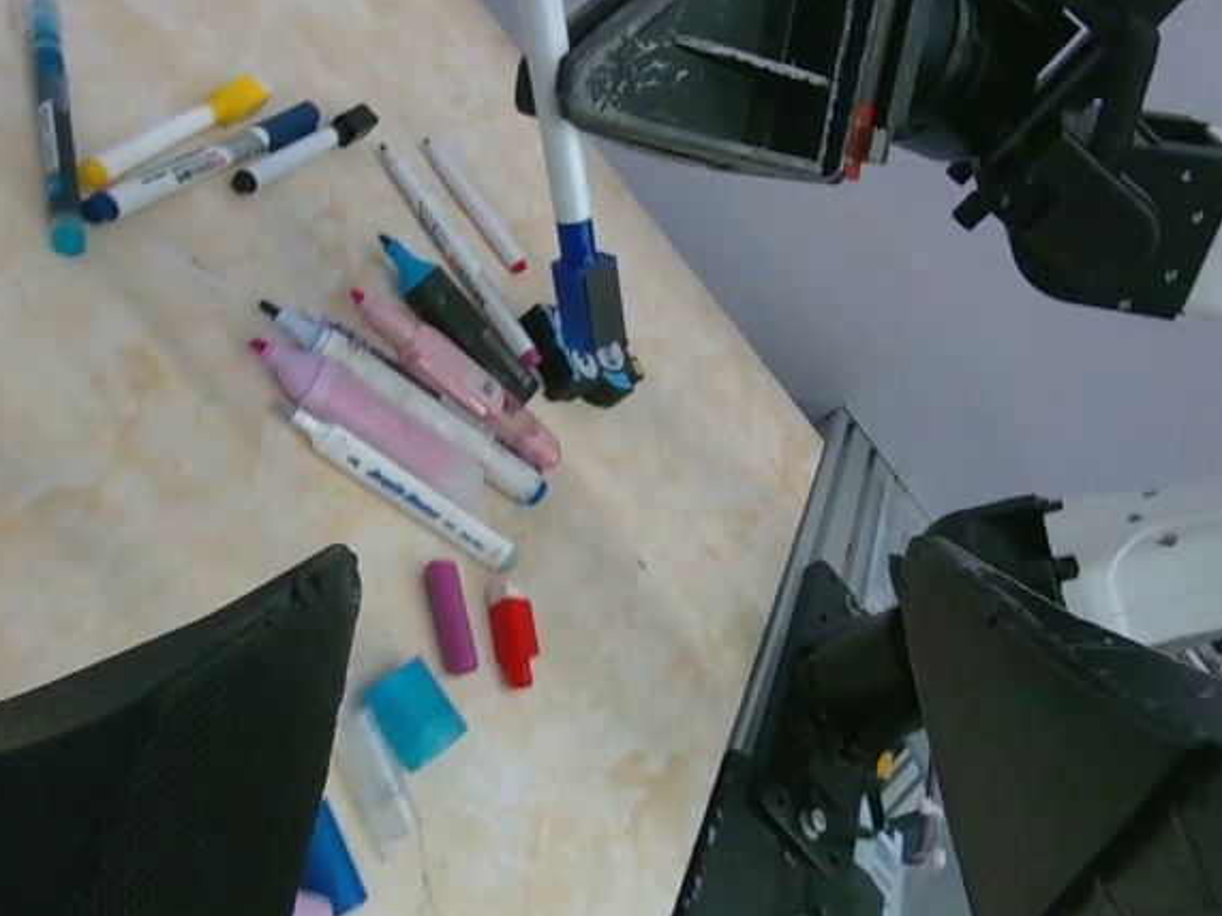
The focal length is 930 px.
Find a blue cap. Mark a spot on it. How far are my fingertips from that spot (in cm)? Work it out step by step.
Where the fingertips would meet: pixel (635, 561), depth ≈ 14.9 cm
Blue cap: pixel (422, 724), depth ≈ 30.0 cm
Forward = object depth - fingertip depth = 30.0 - 14.9 = 15.1 cm
Right of the fingertips ≈ -6.9 cm
Down from the fingertips ≈ 7.3 cm
Straight-line distance = sqrt(forward^2 + right^2 + down^2) = sqrt(15.1^2 + (-6.9)^2 + 7.3^2) = 18.1 cm
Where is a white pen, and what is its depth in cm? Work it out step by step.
Location: (478, 281)
Opposite edges: (381, 144), (536, 365)
Span in pixels = sqrt((536 - 381)^2 + (365 - 144)^2) = 270 px
True span ≈ 13.4 cm
Distance from the camera = focal length * true span / span in pixels = 930 * 13.4 / 270 = 46.2 cm
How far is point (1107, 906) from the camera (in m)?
0.085
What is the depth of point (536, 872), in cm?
31.9
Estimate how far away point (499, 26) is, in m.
0.640
